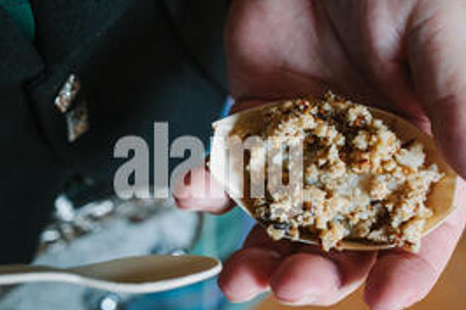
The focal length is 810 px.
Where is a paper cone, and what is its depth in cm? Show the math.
Location: (254, 125)
Opposite edges: (212, 149), (456, 186)
Apparent size = √((456 − 212)² + (186 − 149)²) = 247 px
Real size ≈ 9.7 cm
Distance from the camera = focal length × real size / apparent size = 810 × 9.7 / 247 = 31.8 cm
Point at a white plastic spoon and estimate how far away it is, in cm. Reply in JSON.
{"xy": [97, 274], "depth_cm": 26.9}
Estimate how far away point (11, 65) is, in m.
0.289
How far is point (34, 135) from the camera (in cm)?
33.0
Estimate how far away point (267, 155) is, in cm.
30.6
